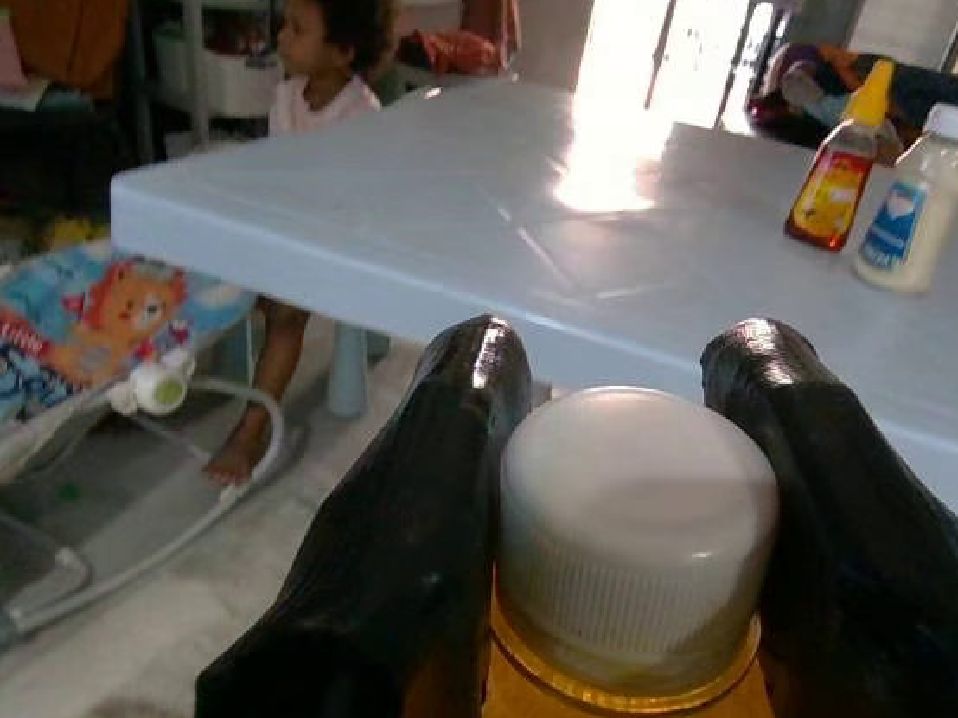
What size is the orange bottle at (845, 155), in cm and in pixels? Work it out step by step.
Actual size ≈ 15.1 cm
Endpoints: (811, 243), (884, 60)
Size in pixels = √((884 - 811)² + (243 - 60)²) = 197 px
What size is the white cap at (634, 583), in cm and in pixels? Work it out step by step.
Actual size ≈ 3.0 cm
Endpoints: (628, 693), (645, 390)
Size in pixels = √((645 - 628)² + (693 - 390)²) = 303 px
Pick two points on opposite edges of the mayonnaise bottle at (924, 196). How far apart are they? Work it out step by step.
Actual size ≈ 4.5 cm
Endpoints: (895, 183), (955, 210)
Size in pixels = √((955 - 895)² + (210 - 183)²) = 66 px
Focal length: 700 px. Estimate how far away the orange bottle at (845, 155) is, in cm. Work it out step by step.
Distance = focal length × actual size / size in pixels = 700 × 15.1 / 197 = 53.7 cm
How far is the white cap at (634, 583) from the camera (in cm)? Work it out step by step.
Distance = focal length × actual size / size in pixels = 700 × 3.0 / 303 = 6.9 cm
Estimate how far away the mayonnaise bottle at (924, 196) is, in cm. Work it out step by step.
Distance = focal length × actual size / size in pixels = 700 × 4.5 / 66 = 47.7 cm
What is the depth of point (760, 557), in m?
0.065
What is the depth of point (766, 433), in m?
0.074
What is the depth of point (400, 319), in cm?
38.8
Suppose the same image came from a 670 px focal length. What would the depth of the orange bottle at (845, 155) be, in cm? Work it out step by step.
Distance = focal length × actual size / size in pixels = 670 × 15.1 / 197 = 51.4 cm
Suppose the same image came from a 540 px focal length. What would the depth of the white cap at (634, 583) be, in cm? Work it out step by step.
Distance = focal length × actual size / size in pixels = 540 × 3.0 / 303 = 5.3 cm
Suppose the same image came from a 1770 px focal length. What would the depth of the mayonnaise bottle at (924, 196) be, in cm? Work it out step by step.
Distance = focal length × actual size / size in pixels = 1770 × 4.5 / 66 = 120.7 cm
